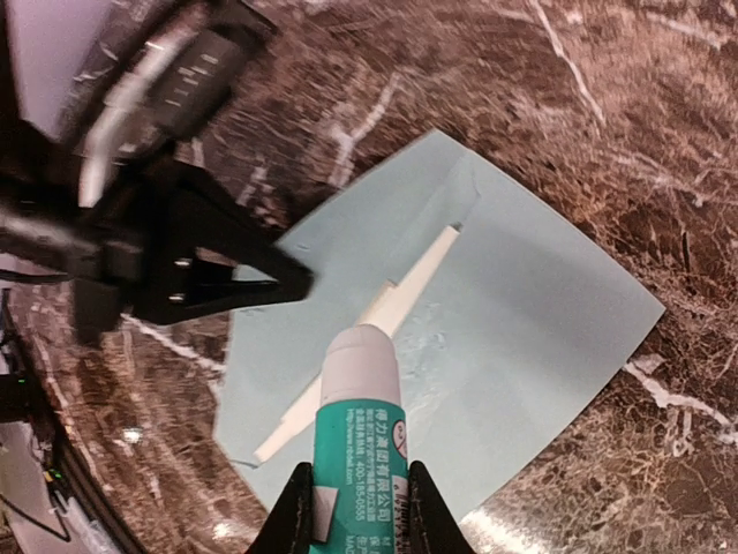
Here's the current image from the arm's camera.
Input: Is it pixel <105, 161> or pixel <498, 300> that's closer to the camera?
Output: pixel <105, 161>
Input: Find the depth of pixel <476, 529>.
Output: 15.5 cm
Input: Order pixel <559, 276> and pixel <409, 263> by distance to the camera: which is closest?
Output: pixel <559, 276>
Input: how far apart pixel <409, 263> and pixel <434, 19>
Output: 13.5 cm
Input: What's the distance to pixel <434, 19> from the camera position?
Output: 18.1 cm
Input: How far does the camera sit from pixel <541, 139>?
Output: 15.6 cm
